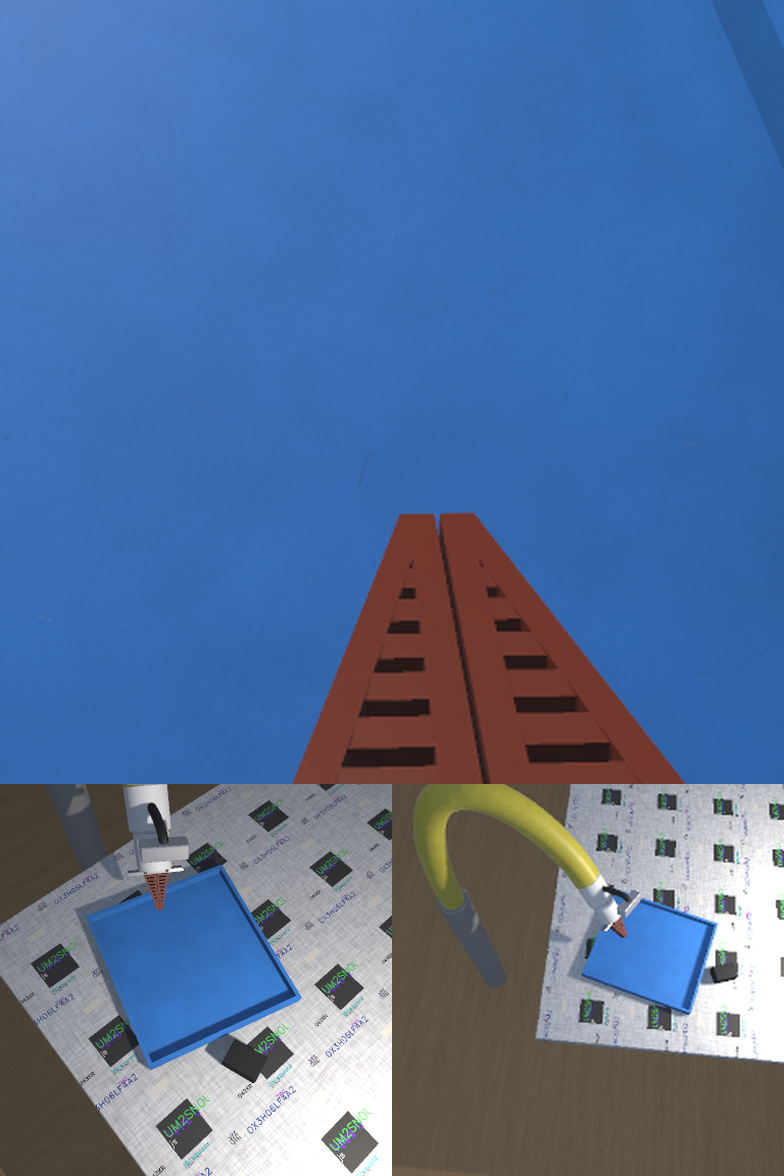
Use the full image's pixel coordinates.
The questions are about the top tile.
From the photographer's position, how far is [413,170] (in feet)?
0.65

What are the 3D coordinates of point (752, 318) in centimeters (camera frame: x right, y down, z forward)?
(7.7, -1.6, 19.8)

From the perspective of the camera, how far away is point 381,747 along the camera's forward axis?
7.4 centimetres

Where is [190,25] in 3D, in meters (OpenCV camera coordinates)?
(-0.045, -0.082, 0.203)

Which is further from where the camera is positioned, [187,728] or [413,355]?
[413,355]

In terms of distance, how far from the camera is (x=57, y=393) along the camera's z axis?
0.18 meters

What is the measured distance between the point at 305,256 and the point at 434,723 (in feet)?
0.43

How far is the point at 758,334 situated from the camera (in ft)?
0.65

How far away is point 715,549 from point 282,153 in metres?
0.12

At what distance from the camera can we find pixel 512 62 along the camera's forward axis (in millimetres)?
209

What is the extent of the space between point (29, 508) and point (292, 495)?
0.05 metres

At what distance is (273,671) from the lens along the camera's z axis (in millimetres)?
169

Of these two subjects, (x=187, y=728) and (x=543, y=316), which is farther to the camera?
(x=543, y=316)

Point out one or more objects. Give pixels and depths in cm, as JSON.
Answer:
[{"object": "tray", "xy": [282, 329], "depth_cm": 18.7}]

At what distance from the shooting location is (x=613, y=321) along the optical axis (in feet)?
0.64

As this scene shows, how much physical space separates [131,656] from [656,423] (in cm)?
11.2

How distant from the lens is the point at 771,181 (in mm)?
207
